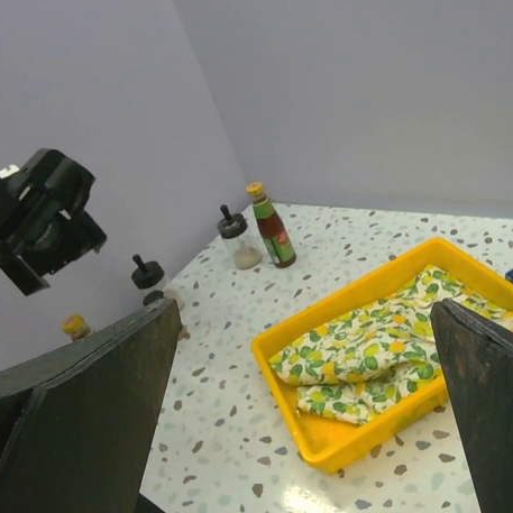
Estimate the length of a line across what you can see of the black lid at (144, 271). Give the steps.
Real size ≈ 6.1 cm
Opposite edges: (133, 271), (163, 273)
Size in pixels = √((163 − 133)² + (273 − 271)²) = 30 px
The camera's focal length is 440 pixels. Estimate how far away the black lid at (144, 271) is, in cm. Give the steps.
Distance = focal length × real size / size in pixels = 440 × 6.1 / 30 = 89.5 cm
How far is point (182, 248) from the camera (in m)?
1.092
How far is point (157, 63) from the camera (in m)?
0.979
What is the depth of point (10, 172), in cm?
58.3
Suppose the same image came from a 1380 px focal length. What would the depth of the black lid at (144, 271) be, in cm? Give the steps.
Distance = focal length × real size / size in pixels = 1380 × 6.1 / 30 = 280.6 cm
